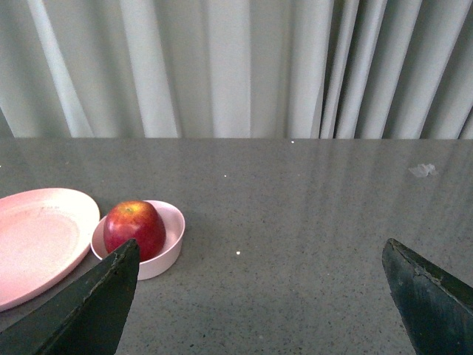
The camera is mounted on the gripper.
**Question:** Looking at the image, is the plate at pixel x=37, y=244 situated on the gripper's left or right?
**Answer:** Left.

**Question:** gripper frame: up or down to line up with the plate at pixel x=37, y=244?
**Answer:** Down.

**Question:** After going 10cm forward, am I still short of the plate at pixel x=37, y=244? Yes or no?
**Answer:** Yes.

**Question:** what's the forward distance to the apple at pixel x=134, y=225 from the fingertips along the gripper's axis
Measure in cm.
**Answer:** 20.0cm.

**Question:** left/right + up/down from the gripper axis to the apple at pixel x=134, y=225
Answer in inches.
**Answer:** 5.2in to the left and 6.0in down.

